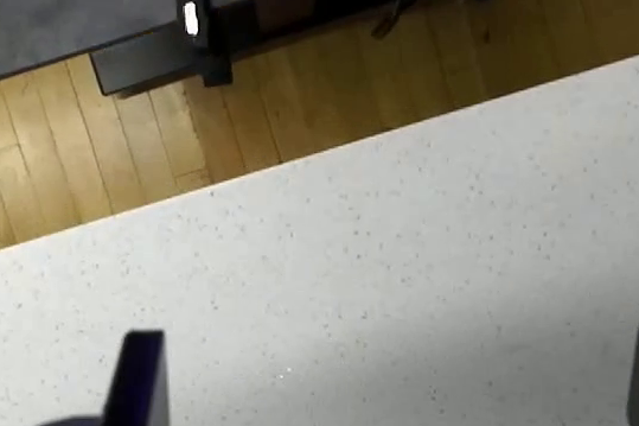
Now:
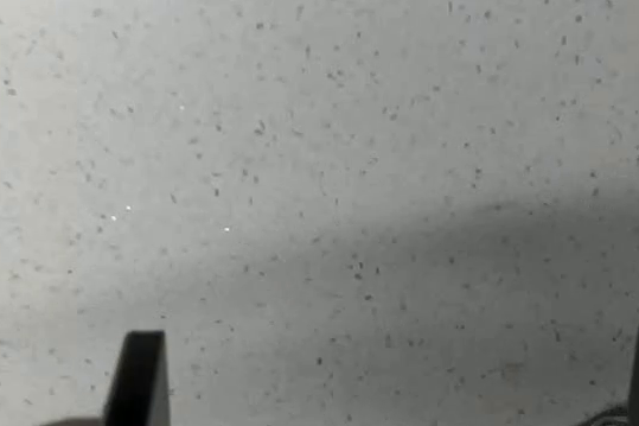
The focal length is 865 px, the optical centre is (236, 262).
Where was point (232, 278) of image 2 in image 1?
[356, 405]
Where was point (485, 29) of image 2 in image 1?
[491, 245]
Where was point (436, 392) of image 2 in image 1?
out of view
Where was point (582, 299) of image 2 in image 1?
[575, 399]
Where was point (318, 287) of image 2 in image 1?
[409, 406]
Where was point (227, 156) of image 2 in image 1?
[346, 332]
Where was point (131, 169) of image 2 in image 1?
[289, 345]
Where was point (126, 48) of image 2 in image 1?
[282, 276]
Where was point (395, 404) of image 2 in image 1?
out of view
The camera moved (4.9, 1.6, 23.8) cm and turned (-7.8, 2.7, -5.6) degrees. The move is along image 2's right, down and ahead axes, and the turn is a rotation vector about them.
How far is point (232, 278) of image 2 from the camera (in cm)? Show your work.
Match in image 1: (356, 405)
Lens distortion: small
With the camera's turn undone = (356, 405) rotated by (7.8, -2.7, 5.6) degrees = (305, 295)
Disparity in x = 305 - 232 = 73 px
Pixels from centre = 305 - 236 = 69 px
Depth = (focal length * move right - pixels from centre * move ahead) / disparity = (865 * 4.9 - 69 * 23.8) / 73 = (4238.5 - 1642.2) / 73 = 2596.3 / 73 = 35.6 cm
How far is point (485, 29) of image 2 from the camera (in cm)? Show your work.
Match in image 1: (491, 245)
Lens distortion: small
With the camera's turn undone = (491, 245) rotated by (7.8, -2.7, 5.6) degrees = (456, 150)
Disparity in y = 150 - 29 = 121 px
Pixels from centre = 150 - 262 = -112 px
Depth = (focal length * move down - pixels from centre * move ahead) / disparity = (865 * 1.6 - (-112) * 23.8) / 121 = (1384 - (-2665.6)) / 121 = 4049.6 / 121 = 33.5 cm
